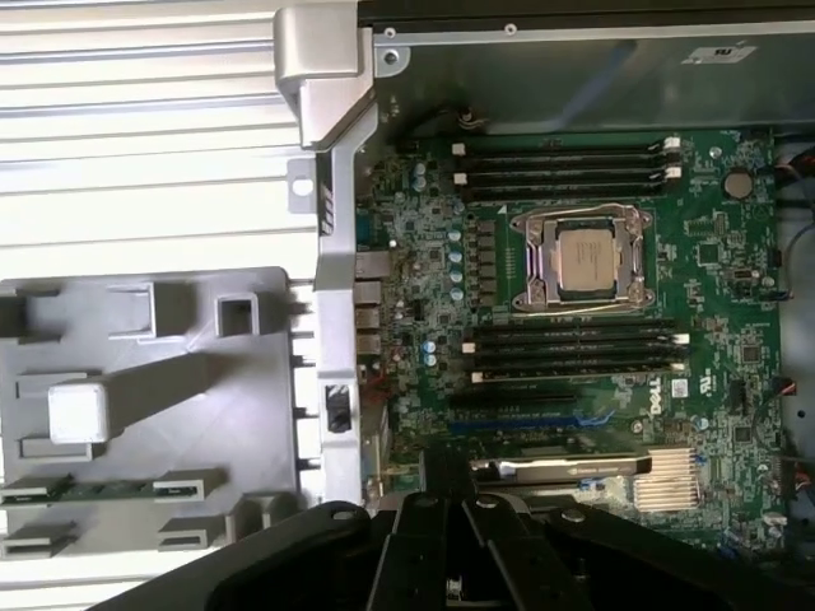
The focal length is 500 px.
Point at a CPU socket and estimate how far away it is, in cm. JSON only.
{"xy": [583, 251], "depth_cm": 35.0}
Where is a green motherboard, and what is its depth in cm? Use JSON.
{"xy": [564, 292], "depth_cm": 35.2}
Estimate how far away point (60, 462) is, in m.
0.364
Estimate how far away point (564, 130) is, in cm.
35.2
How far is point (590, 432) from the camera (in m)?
0.331
